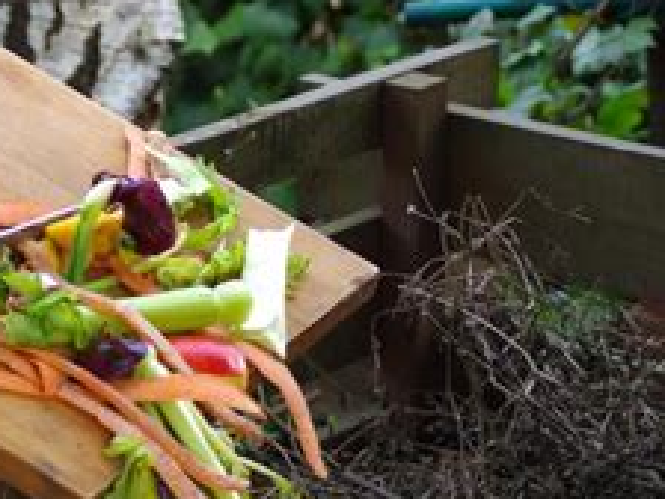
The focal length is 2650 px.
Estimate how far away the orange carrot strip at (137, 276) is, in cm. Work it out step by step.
Edge pixels: (109, 261), (159, 290)
Real size: about 6.5 cm
Size in the image = sqrt((159 - 109)^2 + (290 - 261)^2) = 58 px
Depth = focal length * real size / size in the image = 2650 * 6.5 / 58 = 297.0 cm
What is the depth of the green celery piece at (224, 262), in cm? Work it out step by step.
Edge pixels: (243, 240), (204, 283)
Real size: about 6.7 cm
Size in the image = sqrt((243 - 204)^2 + (283 - 240)^2) = 58 px
Depth = focal length * real size / size in the image = 2650 * 6.7 / 58 = 306.1 cm
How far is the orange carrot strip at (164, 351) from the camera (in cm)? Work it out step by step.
Edge pixels: (59, 284), (263, 357)
Real size: about 23.4 cm
Size in the image = sqrt((263 - 59)^2 + (357 - 284)^2) = 217 px
Depth = focal length * real size / size in the image = 2650 * 23.4 / 217 = 285.8 cm
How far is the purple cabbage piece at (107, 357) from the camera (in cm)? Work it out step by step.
Edge pixels: (74, 355), (146, 357)
Real size: about 7.8 cm
Size in the image = sqrt((146 - 74)^2 + (357 - 355)^2) = 72 px
Depth = focal length * real size / size in the image = 2650 * 7.8 / 72 = 287.1 cm
